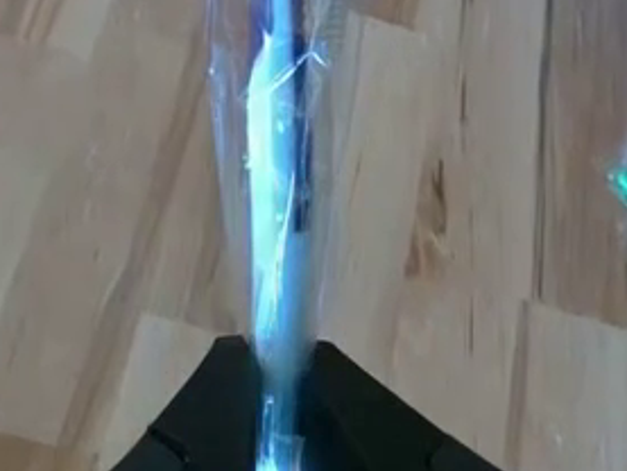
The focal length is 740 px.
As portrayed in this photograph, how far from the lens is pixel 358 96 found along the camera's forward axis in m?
0.295

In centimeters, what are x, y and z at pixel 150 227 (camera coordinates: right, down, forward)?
(-5.7, -0.3, 25.2)

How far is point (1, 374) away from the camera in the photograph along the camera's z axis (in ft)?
0.725

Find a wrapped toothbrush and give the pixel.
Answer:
[268, 118]

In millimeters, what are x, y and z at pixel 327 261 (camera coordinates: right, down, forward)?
(4, 10, 267)

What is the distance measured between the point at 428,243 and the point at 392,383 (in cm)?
5.5

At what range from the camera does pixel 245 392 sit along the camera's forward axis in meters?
0.086

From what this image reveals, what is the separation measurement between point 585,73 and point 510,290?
0.109 m

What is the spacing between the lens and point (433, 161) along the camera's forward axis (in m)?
0.294

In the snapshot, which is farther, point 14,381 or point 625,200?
point 625,200

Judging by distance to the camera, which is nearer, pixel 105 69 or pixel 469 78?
pixel 105 69

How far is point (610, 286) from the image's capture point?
296mm

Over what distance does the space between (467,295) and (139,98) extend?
0.141 metres

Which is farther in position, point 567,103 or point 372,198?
point 567,103

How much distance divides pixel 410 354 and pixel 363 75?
0.367 feet

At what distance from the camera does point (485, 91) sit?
12.30 inches

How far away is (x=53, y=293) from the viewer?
0.769ft

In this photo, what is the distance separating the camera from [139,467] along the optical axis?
0.066 m
